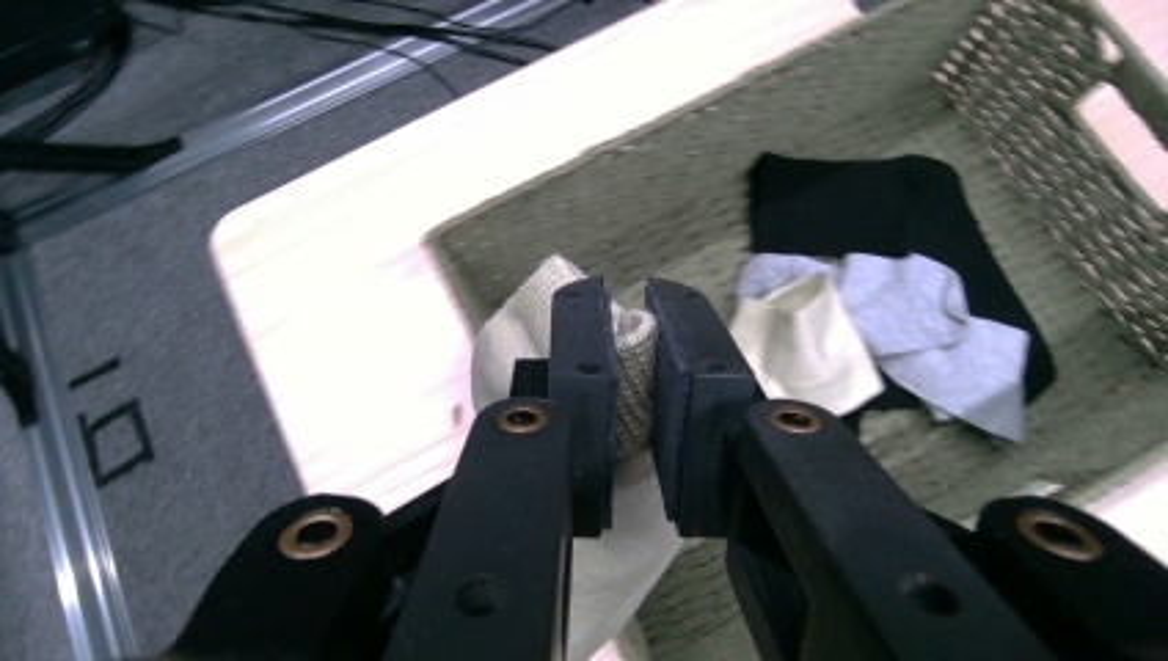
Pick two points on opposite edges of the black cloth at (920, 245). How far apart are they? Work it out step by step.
Actual size: about 19.3 cm
Endpoints: (760, 158), (1017, 298)
Size in the image = sqrt((1017 - 760)^2 + (298 - 158)^2) = 293 px
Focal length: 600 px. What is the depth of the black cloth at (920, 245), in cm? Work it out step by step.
Depth = focal length * actual size / size in the image = 600 * 19.3 / 293 = 39.5 cm
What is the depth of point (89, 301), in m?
1.13
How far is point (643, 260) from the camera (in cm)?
41.7
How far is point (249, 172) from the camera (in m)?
1.19
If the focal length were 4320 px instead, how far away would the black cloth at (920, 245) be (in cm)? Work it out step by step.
Depth = focal length * actual size / size in the image = 4320 * 19.3 / 293 = 284.6 cm
